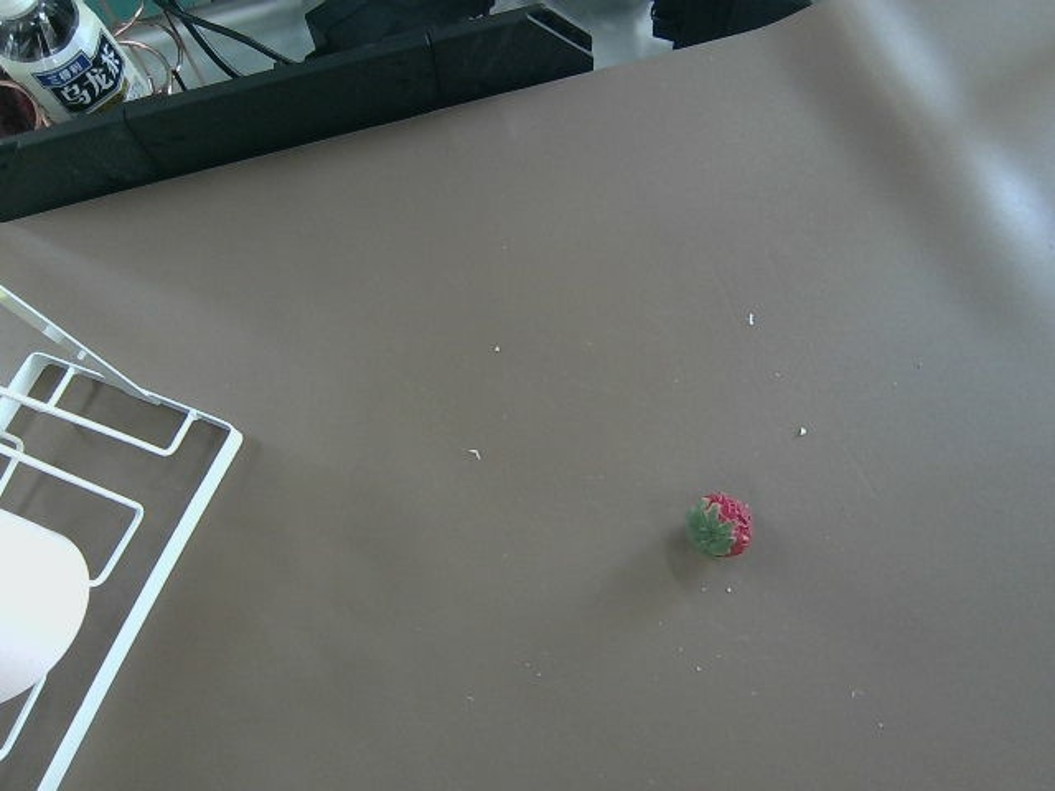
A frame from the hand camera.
<question>Camera-to-strawberry range?</question>
<answer>around 37.0 centimetres</answer>
<question>Quick one: is the strawberry under 6 centimetres wide?</question>
<answer>yep</answer>
